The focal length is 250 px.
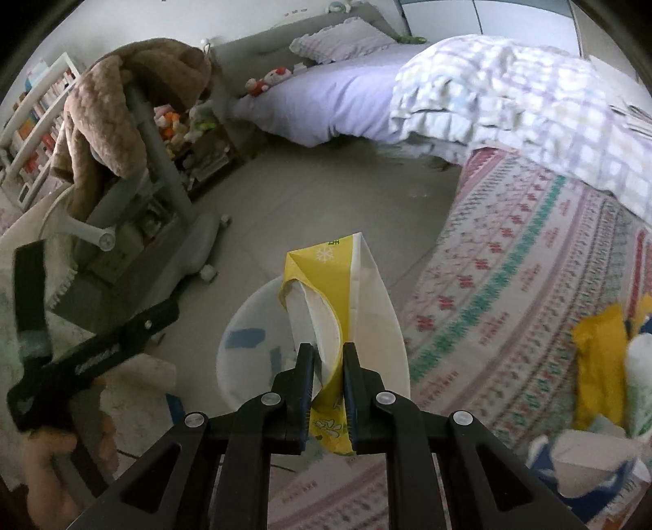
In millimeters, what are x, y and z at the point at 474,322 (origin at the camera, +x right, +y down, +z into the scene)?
(122, 30, 184)

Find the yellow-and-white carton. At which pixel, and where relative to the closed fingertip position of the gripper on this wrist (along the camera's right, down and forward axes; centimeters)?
(342, 302), offset (0.6, -2.9, -0.4)

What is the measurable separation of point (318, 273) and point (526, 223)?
0.246 meters

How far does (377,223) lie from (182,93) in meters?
0.796

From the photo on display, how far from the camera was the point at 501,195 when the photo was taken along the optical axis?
0.784ft

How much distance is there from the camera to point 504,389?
146mm

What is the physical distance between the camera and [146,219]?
46.98 inches

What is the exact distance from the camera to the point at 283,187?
1.028m

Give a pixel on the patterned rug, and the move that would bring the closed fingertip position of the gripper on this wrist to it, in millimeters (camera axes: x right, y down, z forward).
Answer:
(509, 265), offset (173, -57, 66)

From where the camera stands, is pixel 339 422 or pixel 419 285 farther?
pixel 419 285

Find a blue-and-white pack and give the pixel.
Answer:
(591,465)

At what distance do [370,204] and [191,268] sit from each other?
658 mm

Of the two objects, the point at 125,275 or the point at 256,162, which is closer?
the point at 125,275

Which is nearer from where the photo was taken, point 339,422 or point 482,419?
point 339,422

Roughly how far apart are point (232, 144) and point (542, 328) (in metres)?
1.652

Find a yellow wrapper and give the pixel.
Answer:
(603,359)

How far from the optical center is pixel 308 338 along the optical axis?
11.9 cm

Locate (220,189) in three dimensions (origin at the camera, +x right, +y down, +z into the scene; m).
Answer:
(-0.636, -0.574, 1.309)

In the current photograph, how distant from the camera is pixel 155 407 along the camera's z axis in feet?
1.597

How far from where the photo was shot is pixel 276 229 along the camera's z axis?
0.864 metres

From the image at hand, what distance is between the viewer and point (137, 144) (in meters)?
0.451
